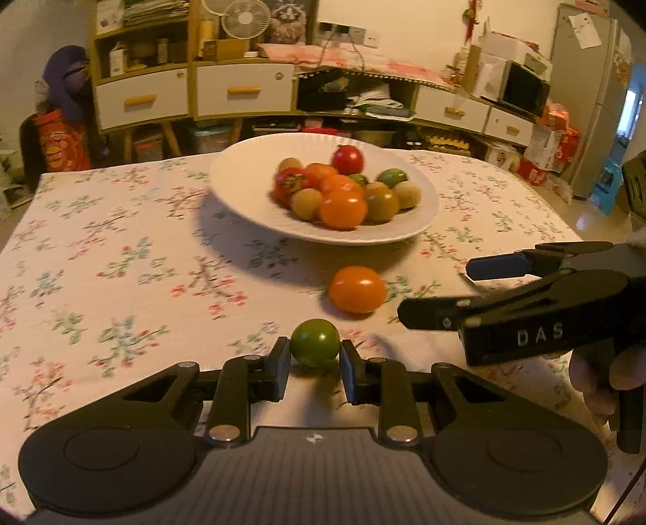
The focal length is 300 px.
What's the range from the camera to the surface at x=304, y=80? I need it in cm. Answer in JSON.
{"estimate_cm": 96.0}
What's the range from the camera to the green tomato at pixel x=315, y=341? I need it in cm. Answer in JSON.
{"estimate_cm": 14.5}
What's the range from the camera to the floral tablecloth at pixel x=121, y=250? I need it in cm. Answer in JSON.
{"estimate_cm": 21.8}
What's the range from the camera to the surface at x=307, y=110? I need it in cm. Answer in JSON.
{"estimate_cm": 105.5}
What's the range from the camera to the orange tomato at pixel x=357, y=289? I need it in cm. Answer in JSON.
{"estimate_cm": 18.9}
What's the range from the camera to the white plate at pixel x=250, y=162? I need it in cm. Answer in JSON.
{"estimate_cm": 28.4}
